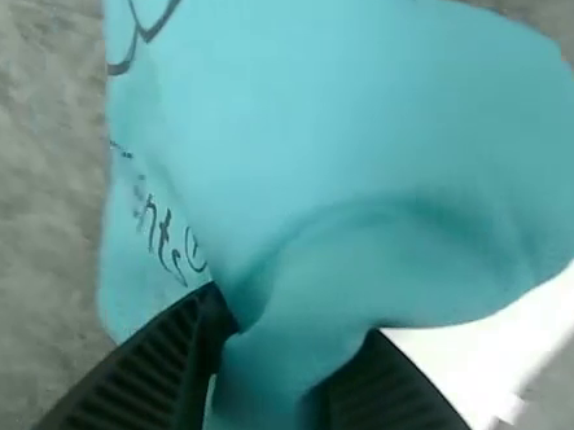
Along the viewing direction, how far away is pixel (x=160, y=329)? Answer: 11.0 cm.
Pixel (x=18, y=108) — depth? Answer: 24.4 cm.
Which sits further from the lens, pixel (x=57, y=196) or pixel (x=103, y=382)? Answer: Pixel (x=57, y=196).
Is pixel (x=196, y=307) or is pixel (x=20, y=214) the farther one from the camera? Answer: Pixel (x=20, y=214).
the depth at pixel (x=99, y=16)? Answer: 24.2 cm.
